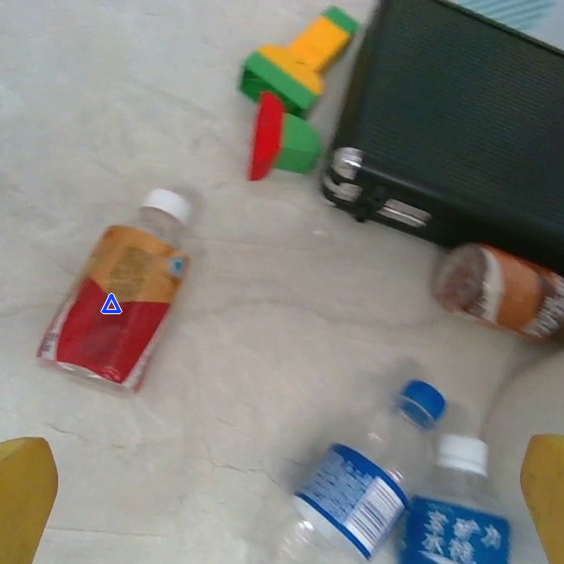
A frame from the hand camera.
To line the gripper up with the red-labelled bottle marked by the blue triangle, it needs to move 9.7 cm to the left.
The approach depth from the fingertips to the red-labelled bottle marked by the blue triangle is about 16.4 cm.
